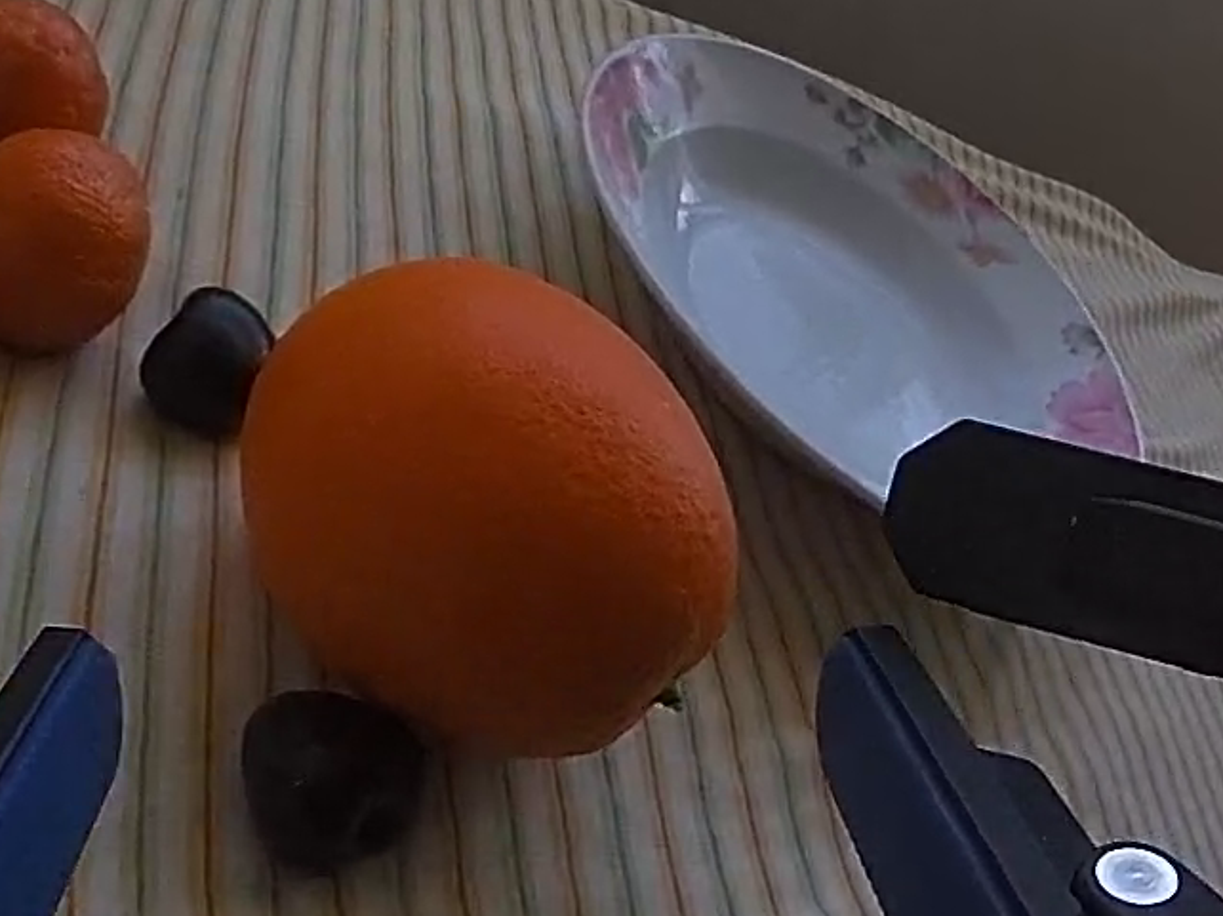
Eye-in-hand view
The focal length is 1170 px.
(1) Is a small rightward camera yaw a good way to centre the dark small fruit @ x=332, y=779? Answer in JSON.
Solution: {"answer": "no"}
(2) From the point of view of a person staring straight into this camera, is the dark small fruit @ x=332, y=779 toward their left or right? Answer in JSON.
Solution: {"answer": "right"}
